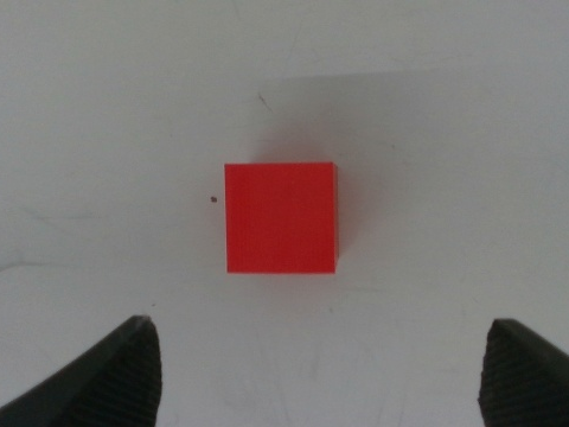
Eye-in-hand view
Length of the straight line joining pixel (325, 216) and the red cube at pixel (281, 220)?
2.0 centimetres
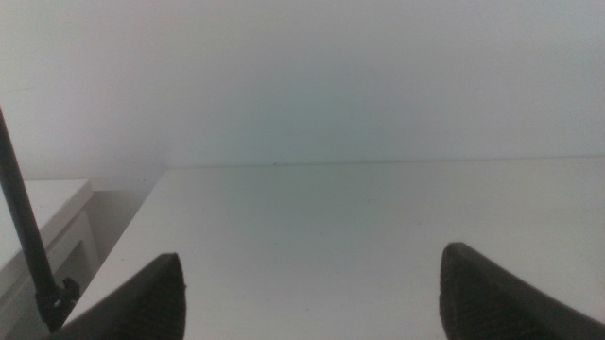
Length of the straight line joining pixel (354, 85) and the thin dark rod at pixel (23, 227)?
43.2 centimetres
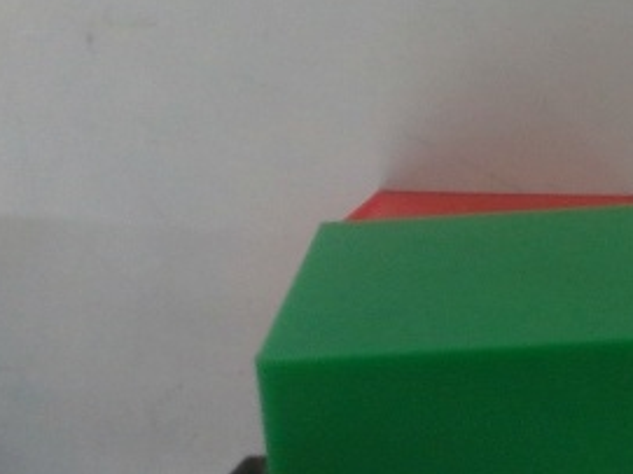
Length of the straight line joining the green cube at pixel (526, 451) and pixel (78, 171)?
13.8 centimetres
